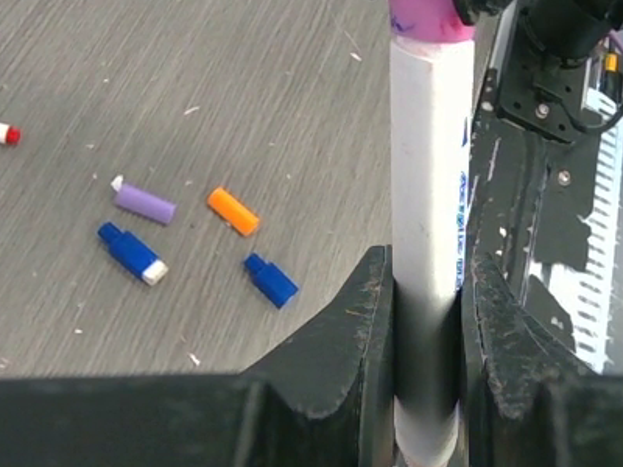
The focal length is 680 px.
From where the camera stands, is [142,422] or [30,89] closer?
[142,422]

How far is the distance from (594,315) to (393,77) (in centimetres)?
39.8

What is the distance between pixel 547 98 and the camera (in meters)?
0.493

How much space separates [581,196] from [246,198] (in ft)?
0.807

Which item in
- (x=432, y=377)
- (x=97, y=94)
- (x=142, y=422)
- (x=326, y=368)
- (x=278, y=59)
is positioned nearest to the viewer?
(x=142, y=422)

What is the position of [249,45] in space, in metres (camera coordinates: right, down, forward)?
(-0.039, -0.124, 0.451)

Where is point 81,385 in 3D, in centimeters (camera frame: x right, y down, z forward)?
(-1.1, 0.8, 3.7)

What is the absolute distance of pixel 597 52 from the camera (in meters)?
0.539

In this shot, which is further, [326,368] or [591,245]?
[591,245]

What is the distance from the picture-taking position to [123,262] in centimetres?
37.2

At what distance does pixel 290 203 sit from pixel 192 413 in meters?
0.381

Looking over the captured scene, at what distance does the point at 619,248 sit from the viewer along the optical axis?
18.39 inches

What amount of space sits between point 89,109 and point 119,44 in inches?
1.93

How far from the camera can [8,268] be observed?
36.4 cm

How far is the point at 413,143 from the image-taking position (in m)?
0.097

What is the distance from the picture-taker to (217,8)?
1.494 feet

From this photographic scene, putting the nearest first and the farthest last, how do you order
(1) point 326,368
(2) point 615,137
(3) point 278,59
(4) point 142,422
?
1. (4) point 142,422
2. (1) point 326,368
3. (3) point 278,59
4. (2) point 615,137

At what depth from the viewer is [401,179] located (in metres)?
0.102

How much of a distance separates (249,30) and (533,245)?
0.241 meters

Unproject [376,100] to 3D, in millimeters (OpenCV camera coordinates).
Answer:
(46, -93, 463)

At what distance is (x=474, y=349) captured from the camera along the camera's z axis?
0.289 feet
